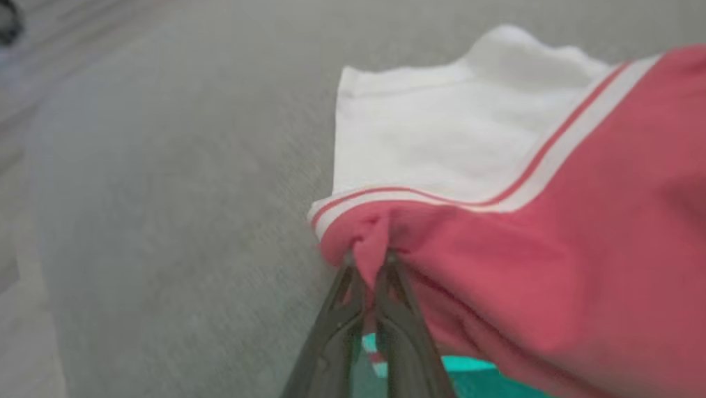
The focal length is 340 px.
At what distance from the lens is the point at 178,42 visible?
0.964 ft

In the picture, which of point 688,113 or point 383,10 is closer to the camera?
point 688,113

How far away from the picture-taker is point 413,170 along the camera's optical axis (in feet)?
0.502

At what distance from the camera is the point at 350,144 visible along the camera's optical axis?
0.567 feet

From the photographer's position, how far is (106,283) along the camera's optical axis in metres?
0.173

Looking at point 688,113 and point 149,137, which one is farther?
point 149,137

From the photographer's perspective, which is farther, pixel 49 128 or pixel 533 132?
pixel 49 128

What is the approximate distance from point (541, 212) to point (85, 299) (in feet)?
0.706

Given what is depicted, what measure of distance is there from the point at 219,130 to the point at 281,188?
0.223ft

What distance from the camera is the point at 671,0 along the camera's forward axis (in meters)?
0.205

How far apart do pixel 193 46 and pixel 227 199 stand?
0.170 m

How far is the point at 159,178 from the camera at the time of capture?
201mm

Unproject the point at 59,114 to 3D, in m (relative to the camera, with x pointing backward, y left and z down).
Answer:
(-0.287, 0.238, -0.069)

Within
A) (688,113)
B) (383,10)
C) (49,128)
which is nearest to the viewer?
(688,113)

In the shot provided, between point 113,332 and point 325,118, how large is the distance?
0.484 feet

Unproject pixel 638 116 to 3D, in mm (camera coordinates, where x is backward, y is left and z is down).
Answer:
(-112, -96, -28)

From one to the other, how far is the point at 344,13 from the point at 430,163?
161mm

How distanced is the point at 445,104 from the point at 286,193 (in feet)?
0.290

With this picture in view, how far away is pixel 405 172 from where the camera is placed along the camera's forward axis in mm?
153

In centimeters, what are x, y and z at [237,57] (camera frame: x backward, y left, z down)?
(-25.3, 8.1, -9.8)

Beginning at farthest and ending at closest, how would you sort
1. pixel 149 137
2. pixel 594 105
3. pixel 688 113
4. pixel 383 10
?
1. pixel 383 10
2. pixel 149 137
3. pixel 594 105
4. pixel 688 113

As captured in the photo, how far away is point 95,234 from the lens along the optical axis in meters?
0.194

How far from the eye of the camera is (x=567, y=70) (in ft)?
0.482
